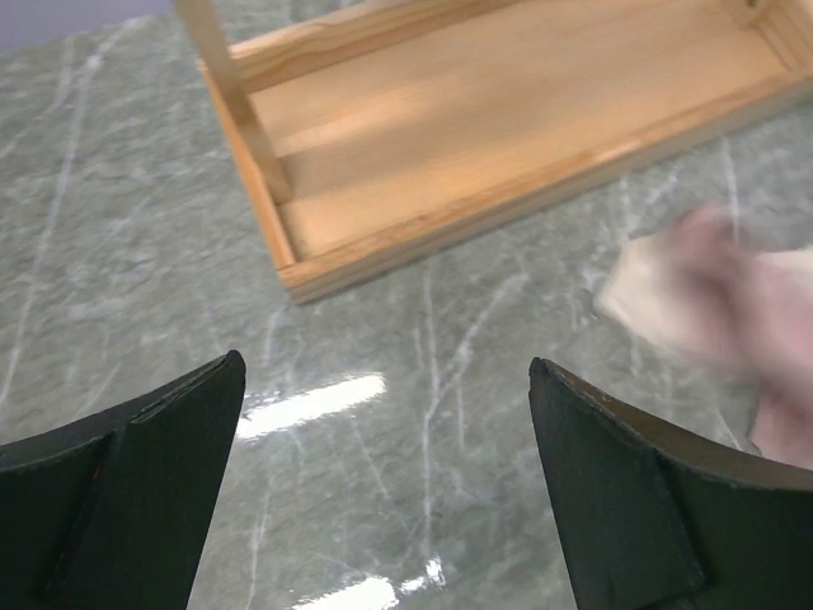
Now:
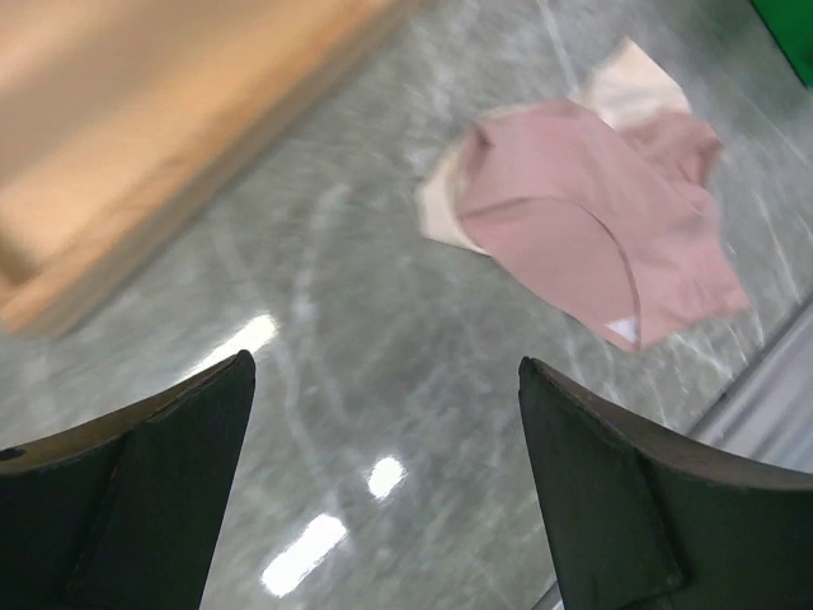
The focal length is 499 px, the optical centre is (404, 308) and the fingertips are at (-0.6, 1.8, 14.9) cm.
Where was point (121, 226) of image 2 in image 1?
[373, 247]
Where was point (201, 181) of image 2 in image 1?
[435, 236]
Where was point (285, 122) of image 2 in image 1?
[505, 219]
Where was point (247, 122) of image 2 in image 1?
[479, 208]
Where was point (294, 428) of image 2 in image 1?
[423, 437]
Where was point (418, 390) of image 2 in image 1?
[528, 450]
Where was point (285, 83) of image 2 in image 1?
[517, 192]
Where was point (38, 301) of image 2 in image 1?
[306, 274]
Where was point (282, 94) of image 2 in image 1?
[511, 199]
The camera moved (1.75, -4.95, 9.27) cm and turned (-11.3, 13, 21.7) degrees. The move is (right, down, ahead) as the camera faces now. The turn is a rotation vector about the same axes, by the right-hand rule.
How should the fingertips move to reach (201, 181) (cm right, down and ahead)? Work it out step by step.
Same point in image 1: (435, 236)
Lens distortion: small
Corrected for the turn = (435, 236) rotated by (11.3, -13, -21.7) degrees = (271, 146)
Parallax in x = 271 - 201 = 70 px
Pixels from centre = 271 - 404 = -133 px
Depth = (focal length * move right - pixels from centre * move ahead) / parallax = (499 * 1.75 - (-133) * 9.27) / 70 = (873.25 - (-1232.91)) / 70 = 2106.16 / 70 = 30.1 cm
Right of the camera = (x - centre x) * depth / focal length = (201 - 404) * 30.1 / 499 = -12.2 cm
Down from the camera = (y - centre y) * depth / focal length = (181 - 308) * 30.1 / 499 = -7.7 cm
Offset = (right, down, depth) - fingertips = (-12.2, -7.7, 30.1) - (-0.6, 1.8, 14.9) = (-11.6, -9.5, 15.2) cm
If I closed now, would that point be between the fingertips? no
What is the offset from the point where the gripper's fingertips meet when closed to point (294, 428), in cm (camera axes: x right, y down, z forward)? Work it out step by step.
Same point in image 1: (423, 437)
Lens distortion: small
Corrected for the turn = (423, 437) rotated by (11.3, -13, -21.7) degrees = (340, 344)
Parallax in y = 344 - 428 = -84 px
Pixels from centre = 344 - 308 = 36 px
Depth = (focal length * move down - pixels from centre * move ahead) / parallax = (499 * (-4.95) - 36 * 9.27) / (-84) = (-2470.05 - 333.72) / (-84) = -2803.77 / (-84) = 33.4 cm
Right of the camera = (x - centre x) * depth / focal length = (294 - 404) * 33.4 / 499 = -7.4 cm
Down from the camera = (y - centre y) * depth / focal length = (428 - 308) * 33.4 / 499 = 8.0 cm
Offset = (right, down, depth) - fingertips = (-7.4, 8.0, 33.4) - (-0.6, 1.8, 14.9) = (-6.8, 6.2, 18.5) cm
If I closed now, would that point be between the fingertips? no
